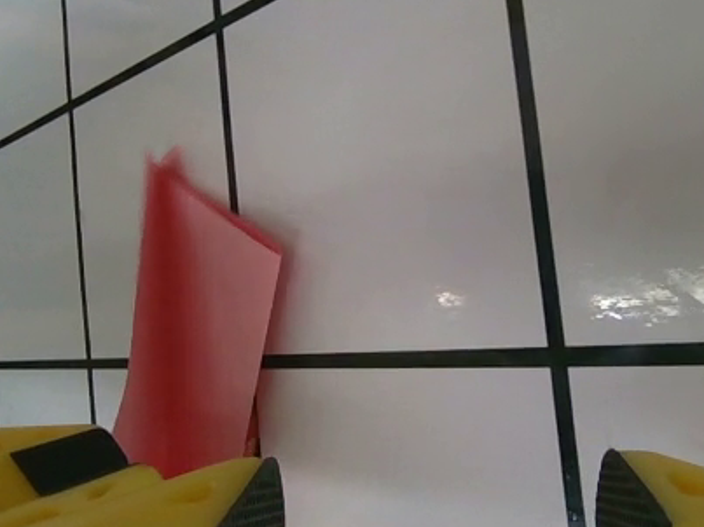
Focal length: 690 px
Tell me whether the paper at (200, 334) is closer to the camera than the surface at (334, 225). Answer: nope
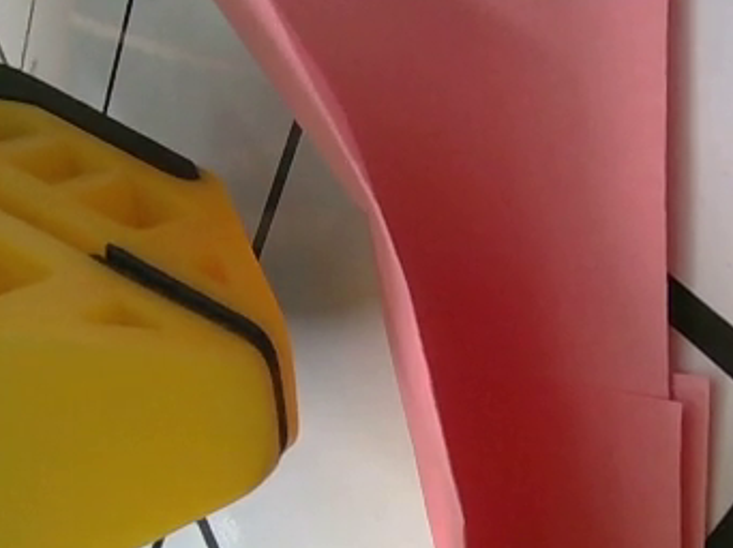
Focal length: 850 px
Tell me whether the paper at (536, 187) is closer to the camera than the surface at (363, 504). Answer: yep
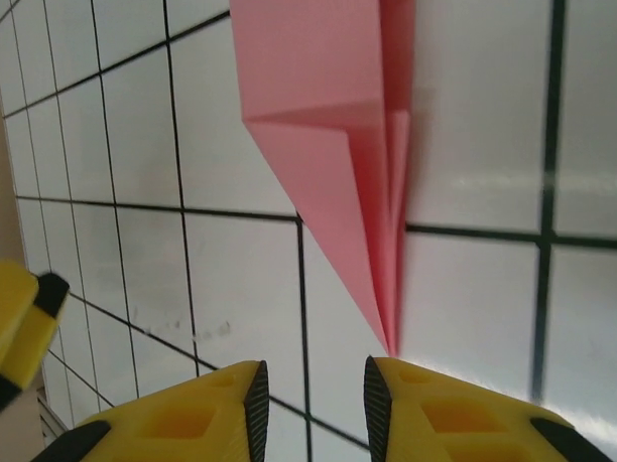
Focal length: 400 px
Tell me whether the surface at (27, 247) is closer to the camera than the paper plane at (329, 108). Answer: nope
